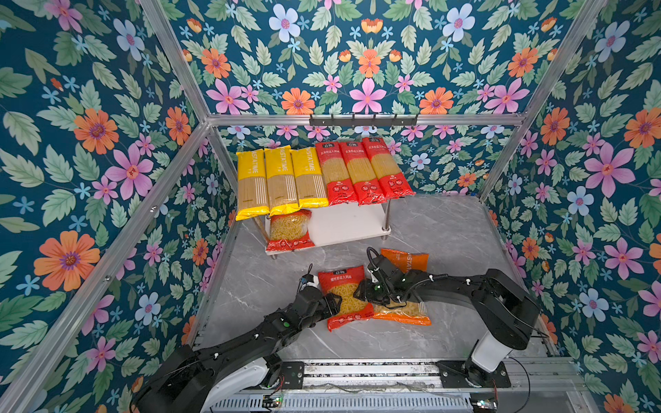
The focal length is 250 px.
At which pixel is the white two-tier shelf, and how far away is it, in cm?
(330, 225), 102.4 cm
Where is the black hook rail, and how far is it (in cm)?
(332, 122), 93.6 cm
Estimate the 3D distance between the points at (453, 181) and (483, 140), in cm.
23.2
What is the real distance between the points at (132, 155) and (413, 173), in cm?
100.5
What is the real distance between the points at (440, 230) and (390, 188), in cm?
48.7
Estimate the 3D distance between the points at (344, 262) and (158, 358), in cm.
65.0
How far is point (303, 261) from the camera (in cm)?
101.2
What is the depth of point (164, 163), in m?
0.772
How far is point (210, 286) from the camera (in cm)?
99.8
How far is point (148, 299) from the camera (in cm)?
72.3
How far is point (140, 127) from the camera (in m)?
0.688
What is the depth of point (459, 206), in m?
1.195
